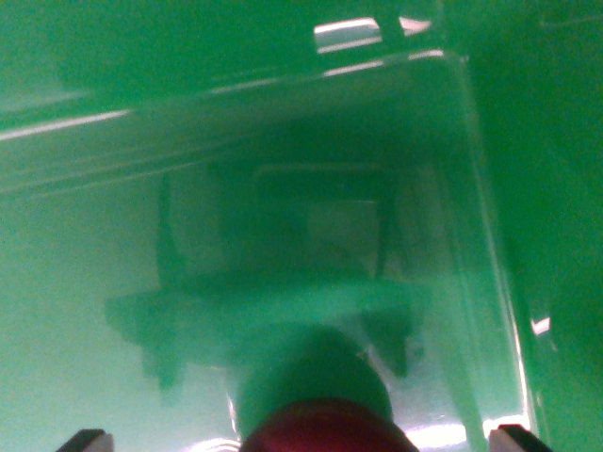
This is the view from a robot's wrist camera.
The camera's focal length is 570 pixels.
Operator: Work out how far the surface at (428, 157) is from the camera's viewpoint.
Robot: about 7 inches
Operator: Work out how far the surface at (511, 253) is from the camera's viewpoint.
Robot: about 7 inches
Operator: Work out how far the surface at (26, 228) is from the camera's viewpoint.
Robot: about 7 inches
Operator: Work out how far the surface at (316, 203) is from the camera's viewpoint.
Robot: about 7 inches
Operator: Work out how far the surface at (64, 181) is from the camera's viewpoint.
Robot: about 7 inches
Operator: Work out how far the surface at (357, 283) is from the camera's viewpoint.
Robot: about 7 inches
